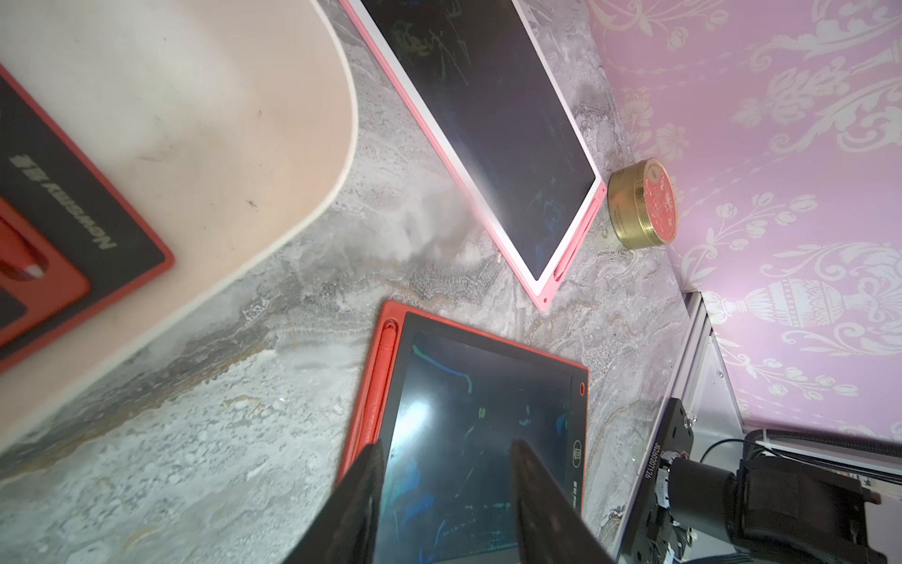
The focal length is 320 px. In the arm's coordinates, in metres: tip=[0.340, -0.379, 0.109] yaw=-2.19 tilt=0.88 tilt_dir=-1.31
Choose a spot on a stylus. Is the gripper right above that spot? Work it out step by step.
Stylus: at (390, 330)
Going straight down, the gripper lands at: (340, 403)
Offset right in the image ≈ 0.025 m
Offset up in the image ≈ 0.037 m
Image right, in the arm's axes = (cos(yaw), sin(yaw)) = (cos(-2.19), sin(-2.19)) = (-0.580, -0.814)
Image up, in the arm's axes = (-sin(yaw), cos(yaw)) = (0.814, -0.580)
Move = offset right × image right + offset up × image up = 0.025 × (-0.580, -0.814) + 0.037 × (0.814, -0.580) = (0.016, -0.042) m
Goal = tip + move = (0.340, -0.379) + (0.016, -0.042) = (0.356, -0.421) m
Length of the move = √(0.016² + (-0.042)²) = 0.045 m
Lined up (within 0.02 m)? 0.045 ≥ 0.02, so no
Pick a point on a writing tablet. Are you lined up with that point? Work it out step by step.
Writing tablet: at (458, 390)
Going straight down, the gripper lands at: (340, 403)
Offset right in the image ≈ 0.079 m
Offset up in the image ≈ -0.002 m
Image right, in the arm's axes = (cos(yaw), sin(yaw)) = (cos(-2.19), sin(-2.19)) = (-0.580, -0.814)
Image up, in the arm's axes = (-sin(yaw), cos(yaw)) = (0.814, -0.580)
Move = offset right × image right + offset up × image up = 0.079 × (-0.580, -0.814) + (-0.002) × (0.814, -0.580) = (-0.047, -0.063) m
Goal = tip + move = (0.340, -0.379) + (-0.047, -0.063) = (0.293, -0.442) m
Length of the move = √((-0.047)² + (-0.063)²) = 0.079 m
Lined up (within 0.02 m)? 0.079 ≥ 0.02, so no
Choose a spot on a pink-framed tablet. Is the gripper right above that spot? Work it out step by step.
Pink-framed tablet: at (458, 55)
Going straight down, the gripper lands at: (340, 403)
Offset right in the image ≈ 0.078 m
Offset up in the image ≈ 0.236 m
Image right, in the arm's axes = (cos(yaw), sin(yaw)) = (cos(-2.19), sin(-2.19)) = (-0.580, -0.814)
Image up, in the arm's axes = (-sin(yaw), cos(yaw)) = (0.814, -0.580)
Move = offset right × image right + offset up × image up = 0.078 × (-0.580, -0.814) + 0.236 × (0.814, -0.580) = (0.147, -0.200) m
Goal = tip + move = (0.340, -0.379) + (0.147, -0.200) = (0.487, -0.579) m
Length of the move = √(0.147² + (-0.200)²) = 0.248 m
Lined up (within 0.02 m)? 0.248 ≥ 0.02, so no
